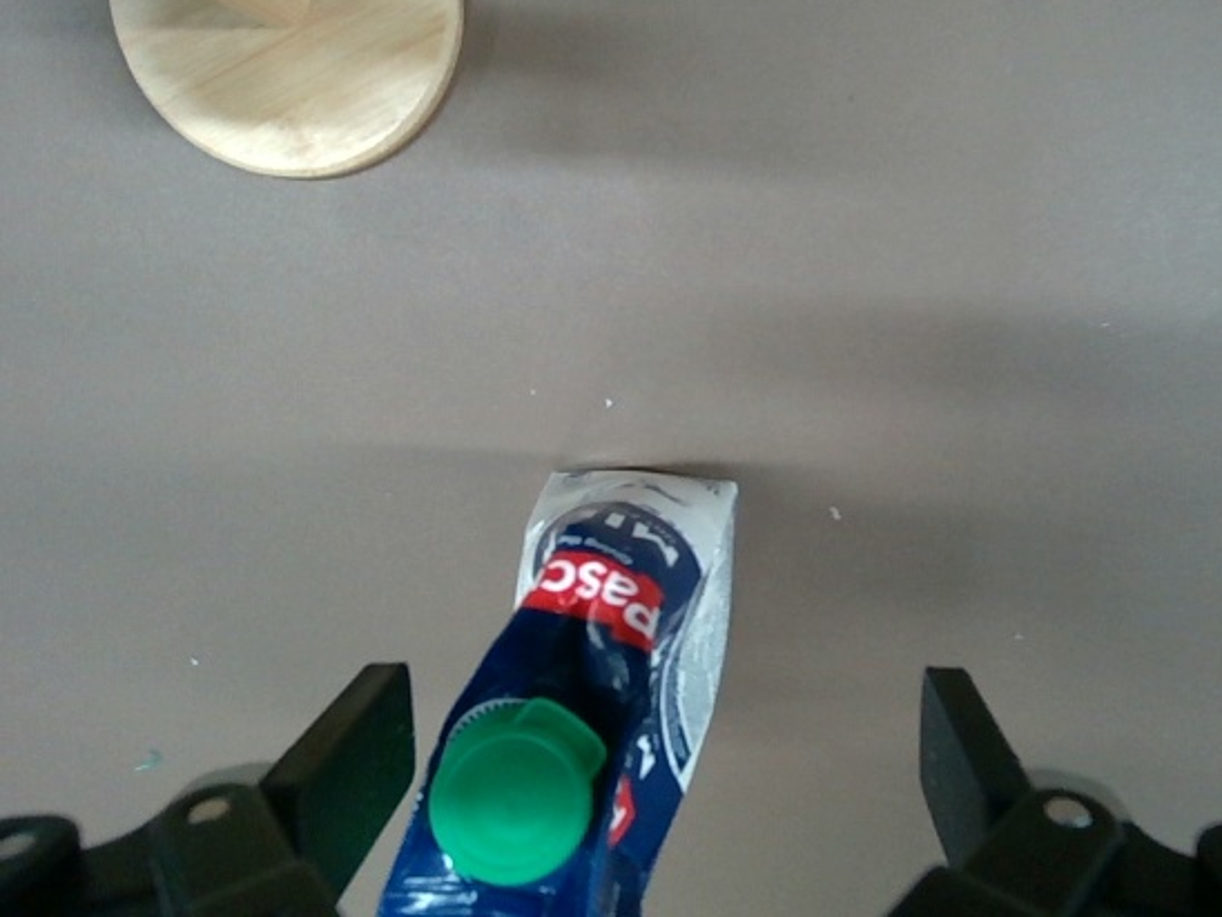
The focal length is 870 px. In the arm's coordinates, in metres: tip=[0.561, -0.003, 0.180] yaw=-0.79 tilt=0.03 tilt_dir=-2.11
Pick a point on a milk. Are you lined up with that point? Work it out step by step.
Milk: at (585, 703)
Spot straight below the gripper: (674, 643)
Error right in the image ≈ -0.017 m
Error up in the image ≈ 0.000 m
Image right, in the arm's axes = (cos(yaw), sin(yaw)) = (cos(-0.79), sin(-0.79)) = (0.704, -0.710)
Image up, in the arm's axes = (-sin(yaw), cos(yaw)) = (0.710, 0.704)
Move = error right × image right + error up × image up = -0.017 × (0.704, -0.710) + 0.000 × (0.710, 0.704) = (-0.012, 0.012) m
New position = tip + move = (0.561, -0.003) + (-0.012, 0.012) = (0.549, 0.009) m
Length of the move = √((-0.012)² + 0.012²) = 0.017 m
Lined up (within 0.02 m)? 0.017 < 0.02, so yes
